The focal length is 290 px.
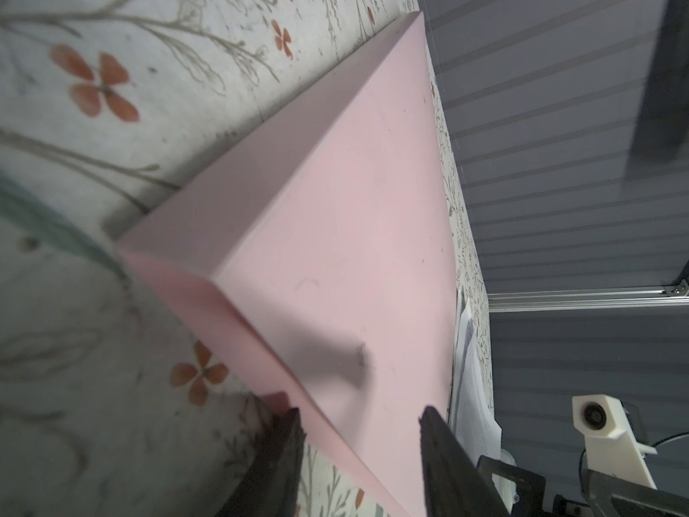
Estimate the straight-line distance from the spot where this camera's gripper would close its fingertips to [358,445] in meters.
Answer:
0.01

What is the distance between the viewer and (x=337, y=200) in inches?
3.70

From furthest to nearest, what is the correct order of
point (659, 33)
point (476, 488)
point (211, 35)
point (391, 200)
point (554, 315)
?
point (554, 315), point (659, 33), point (391, 200), point (211, 35), point (476, 488)

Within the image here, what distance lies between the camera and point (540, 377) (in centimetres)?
70.9

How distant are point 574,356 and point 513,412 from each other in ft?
0.67

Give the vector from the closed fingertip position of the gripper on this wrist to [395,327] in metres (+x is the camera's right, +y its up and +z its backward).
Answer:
(0.021, 0.020, -0.044)

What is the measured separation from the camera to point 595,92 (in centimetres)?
41.0

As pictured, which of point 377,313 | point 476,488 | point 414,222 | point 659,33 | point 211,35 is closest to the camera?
point 476,488

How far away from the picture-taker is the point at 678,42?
34.8cm

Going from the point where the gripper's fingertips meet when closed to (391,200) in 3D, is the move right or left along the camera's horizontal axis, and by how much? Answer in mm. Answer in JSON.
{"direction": "right", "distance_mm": 19}

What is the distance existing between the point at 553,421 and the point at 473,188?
54.0cm

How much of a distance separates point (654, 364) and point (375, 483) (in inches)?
33.99

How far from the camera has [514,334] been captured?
2.600 ft

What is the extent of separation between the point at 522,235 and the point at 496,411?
417 mm

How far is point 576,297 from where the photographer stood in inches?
29.33

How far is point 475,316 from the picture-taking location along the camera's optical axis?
541 mm

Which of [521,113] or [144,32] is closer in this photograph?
[144,32]

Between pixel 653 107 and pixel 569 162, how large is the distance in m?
0.12

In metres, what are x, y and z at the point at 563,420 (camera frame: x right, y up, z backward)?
(0.507, -0.350, -0.641)

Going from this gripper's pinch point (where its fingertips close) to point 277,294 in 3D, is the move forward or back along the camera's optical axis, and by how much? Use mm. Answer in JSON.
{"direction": "back", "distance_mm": 26}

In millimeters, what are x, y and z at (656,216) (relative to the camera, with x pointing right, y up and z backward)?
(611, 78, -532)

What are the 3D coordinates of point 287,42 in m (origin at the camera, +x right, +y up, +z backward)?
(-0.023, 0.081, -0.118)

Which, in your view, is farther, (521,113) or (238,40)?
(521,113)

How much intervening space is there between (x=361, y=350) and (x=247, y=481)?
5.0 cm

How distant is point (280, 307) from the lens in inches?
2.69

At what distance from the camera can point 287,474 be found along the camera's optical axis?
0.08 metres

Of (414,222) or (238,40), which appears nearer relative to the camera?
(238,40)
